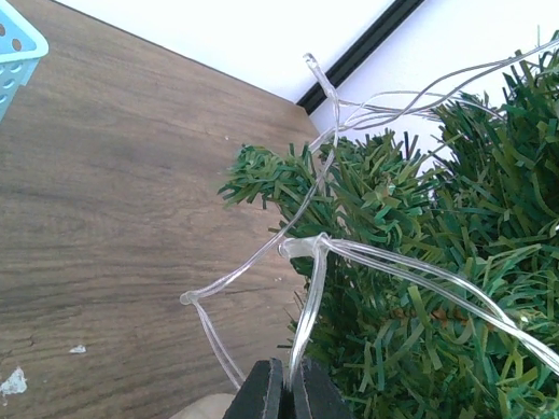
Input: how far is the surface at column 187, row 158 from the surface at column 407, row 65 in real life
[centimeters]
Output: about 52.7 centimetres
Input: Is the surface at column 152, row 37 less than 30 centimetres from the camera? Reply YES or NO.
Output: NO
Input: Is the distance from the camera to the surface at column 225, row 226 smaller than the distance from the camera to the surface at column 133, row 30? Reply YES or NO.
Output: YES
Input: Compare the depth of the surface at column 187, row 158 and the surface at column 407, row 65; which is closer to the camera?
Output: the surface at column 187, row 158
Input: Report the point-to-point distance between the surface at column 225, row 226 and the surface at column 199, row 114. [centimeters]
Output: about 19.4 centimetres
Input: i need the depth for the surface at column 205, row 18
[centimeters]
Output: about 67.0 centimetres
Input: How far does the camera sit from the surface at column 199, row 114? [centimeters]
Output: about 58.4 centimetres
